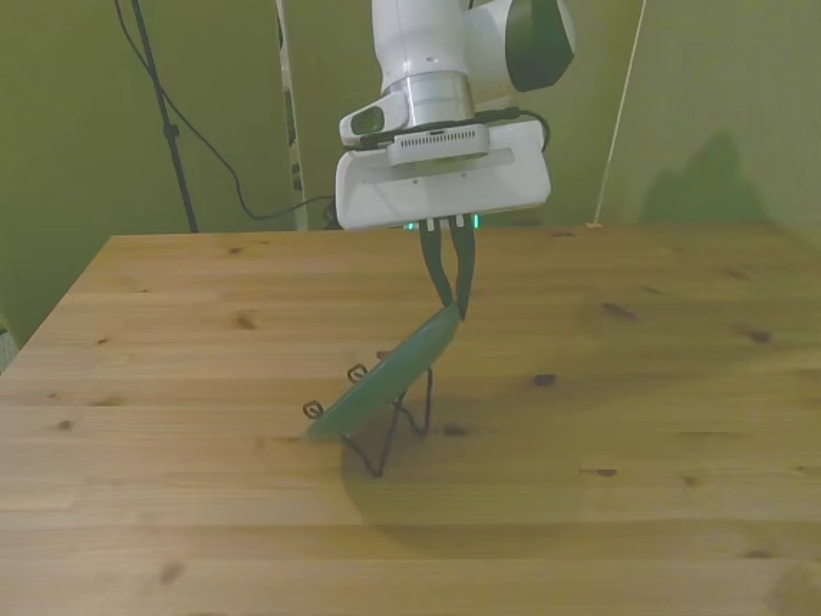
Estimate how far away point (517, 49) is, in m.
0.537
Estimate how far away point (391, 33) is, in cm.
50.9
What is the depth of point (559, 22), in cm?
52.6
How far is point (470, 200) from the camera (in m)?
0.511
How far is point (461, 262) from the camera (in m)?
0.516
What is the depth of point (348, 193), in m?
0.523
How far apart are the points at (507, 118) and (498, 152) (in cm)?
3.9
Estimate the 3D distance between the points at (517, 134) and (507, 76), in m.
0.086
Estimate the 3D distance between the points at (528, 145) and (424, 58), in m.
0.123
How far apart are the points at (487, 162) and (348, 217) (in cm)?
13.8
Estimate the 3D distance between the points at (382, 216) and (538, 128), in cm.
16.8
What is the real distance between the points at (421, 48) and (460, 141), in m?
0.090
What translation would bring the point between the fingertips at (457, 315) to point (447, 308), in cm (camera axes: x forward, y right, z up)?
-1.0, -1.1, 0.7
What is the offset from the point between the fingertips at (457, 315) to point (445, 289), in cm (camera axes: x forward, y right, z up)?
-0.9, -1.2, 2.5
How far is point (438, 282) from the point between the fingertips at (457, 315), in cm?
3.7
